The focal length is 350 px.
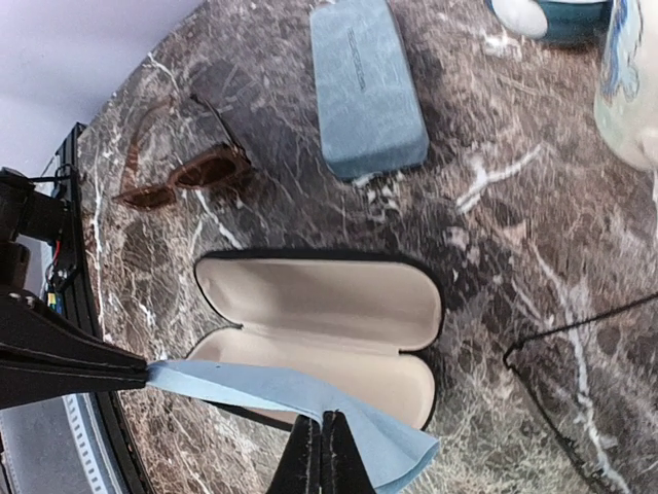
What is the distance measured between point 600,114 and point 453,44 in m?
0.125

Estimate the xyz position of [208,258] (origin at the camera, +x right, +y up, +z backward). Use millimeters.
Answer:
(-69, -7, -212)

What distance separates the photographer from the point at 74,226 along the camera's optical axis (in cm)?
38.9

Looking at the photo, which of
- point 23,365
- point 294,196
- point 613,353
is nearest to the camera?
point 23,365

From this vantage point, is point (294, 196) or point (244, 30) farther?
point (244, 30)

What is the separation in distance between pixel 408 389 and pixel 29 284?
1.951 feet

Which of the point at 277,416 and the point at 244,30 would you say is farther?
the point at 244,30

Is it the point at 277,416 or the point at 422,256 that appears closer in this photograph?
the point at 277,416

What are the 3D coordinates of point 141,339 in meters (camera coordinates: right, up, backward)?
(-0.165, -0.085, -0.293)

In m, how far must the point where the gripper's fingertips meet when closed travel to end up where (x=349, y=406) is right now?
0.012

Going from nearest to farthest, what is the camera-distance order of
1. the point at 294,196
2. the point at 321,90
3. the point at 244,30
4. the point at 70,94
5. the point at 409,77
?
1. the point at 409,77
2. the point at 321,90
3. the point at 294,196
4. the point at 244,30
5. the point at 70,94

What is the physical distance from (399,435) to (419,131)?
159 mm

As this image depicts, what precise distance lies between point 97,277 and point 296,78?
0.304 metres

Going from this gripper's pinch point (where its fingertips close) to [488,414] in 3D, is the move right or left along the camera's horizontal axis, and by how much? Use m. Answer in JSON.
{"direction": "right", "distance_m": 0.095}

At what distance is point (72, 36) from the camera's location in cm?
37.9

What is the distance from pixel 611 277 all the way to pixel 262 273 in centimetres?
20.5

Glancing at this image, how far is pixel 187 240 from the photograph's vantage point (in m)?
0.294

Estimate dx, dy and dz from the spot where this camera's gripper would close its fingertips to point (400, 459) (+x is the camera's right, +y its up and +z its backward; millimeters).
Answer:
(27, -20, -9)

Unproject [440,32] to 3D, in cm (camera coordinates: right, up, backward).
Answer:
(9.8, 17.4, -23.8)

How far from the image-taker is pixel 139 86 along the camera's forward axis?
42.0cm

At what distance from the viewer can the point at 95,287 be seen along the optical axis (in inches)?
13.63

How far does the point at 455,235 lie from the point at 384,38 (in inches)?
5.71

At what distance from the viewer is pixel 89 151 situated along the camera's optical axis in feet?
1.440

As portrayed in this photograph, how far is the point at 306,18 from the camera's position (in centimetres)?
30.7

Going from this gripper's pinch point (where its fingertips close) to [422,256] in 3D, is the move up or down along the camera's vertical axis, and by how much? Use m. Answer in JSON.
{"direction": "up", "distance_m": 0.046}

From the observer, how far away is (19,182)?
12.47 inches

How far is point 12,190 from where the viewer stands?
1.017ft
